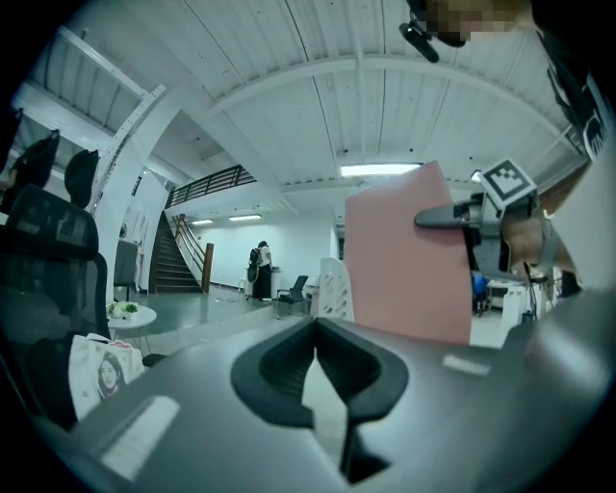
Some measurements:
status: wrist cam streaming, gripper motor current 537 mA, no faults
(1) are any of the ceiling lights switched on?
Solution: Yes, there are lit ceiling lights in view.
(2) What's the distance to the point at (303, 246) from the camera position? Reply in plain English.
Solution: I'd estimate 3.8 m.
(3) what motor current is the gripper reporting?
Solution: The gripper motor current is 537 mA.
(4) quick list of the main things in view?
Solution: pink flat panel, grippers, chairs, tote bag, small round table, stairs, people
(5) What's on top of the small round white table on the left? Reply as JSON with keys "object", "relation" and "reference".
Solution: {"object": "green and white plant or flowers", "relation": "on", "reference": "small round white table"}
